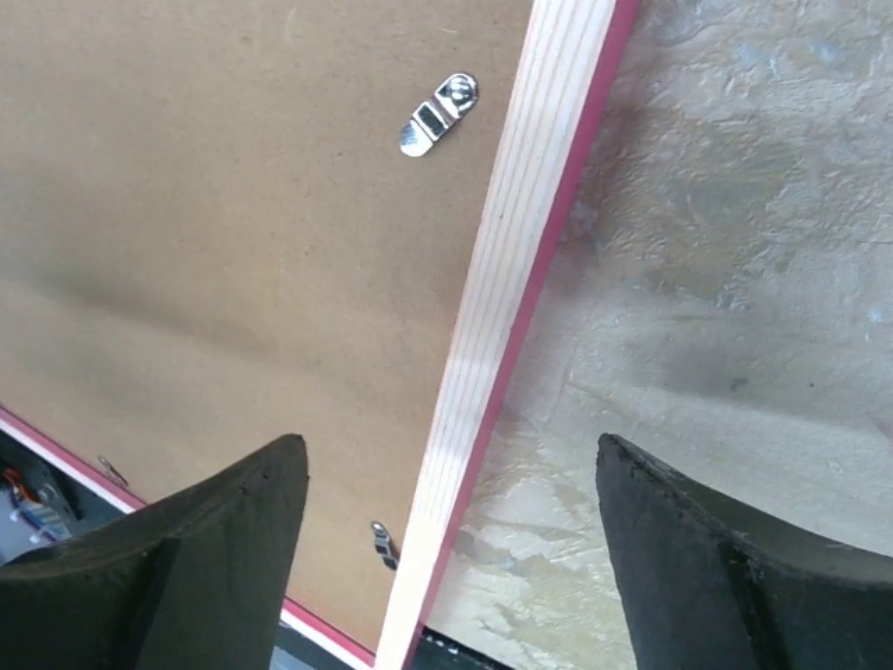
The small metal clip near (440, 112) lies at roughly 0.147 m from the camera.
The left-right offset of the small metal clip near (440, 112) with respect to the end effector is 0.002 m to the left.
